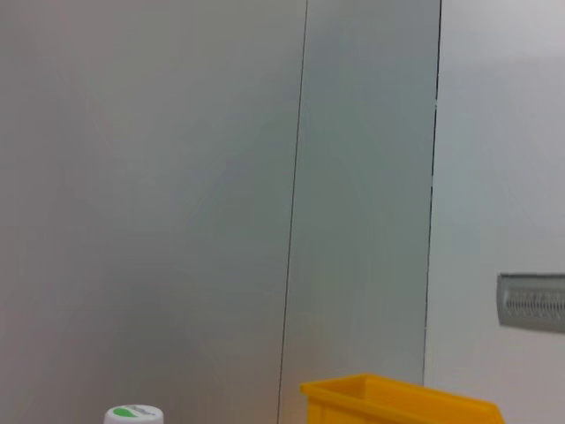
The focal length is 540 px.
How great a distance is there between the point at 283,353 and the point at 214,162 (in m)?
0.27

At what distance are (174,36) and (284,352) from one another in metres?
0.41

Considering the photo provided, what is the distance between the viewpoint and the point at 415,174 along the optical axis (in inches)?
38.59

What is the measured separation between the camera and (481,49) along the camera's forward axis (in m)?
1.00

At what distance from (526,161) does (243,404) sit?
0.63 metres

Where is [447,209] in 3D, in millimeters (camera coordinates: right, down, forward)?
(318, -8, 1006)

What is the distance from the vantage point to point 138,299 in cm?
54.4

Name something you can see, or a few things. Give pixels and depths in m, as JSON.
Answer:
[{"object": "yellow trash can", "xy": [397, 400], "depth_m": 0.700}]

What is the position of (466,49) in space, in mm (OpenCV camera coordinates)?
(357, -310, 1022)

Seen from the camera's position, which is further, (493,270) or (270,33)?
(493,270)

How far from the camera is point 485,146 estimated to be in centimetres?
97.7

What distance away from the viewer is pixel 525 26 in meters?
0.96

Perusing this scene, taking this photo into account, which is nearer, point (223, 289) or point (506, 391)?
point (223, 289)

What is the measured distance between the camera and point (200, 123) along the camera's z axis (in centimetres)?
60.5

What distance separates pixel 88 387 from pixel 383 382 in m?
0.39

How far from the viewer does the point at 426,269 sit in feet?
3.32

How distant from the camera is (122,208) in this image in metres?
0.53

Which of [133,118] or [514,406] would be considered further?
[514,406]
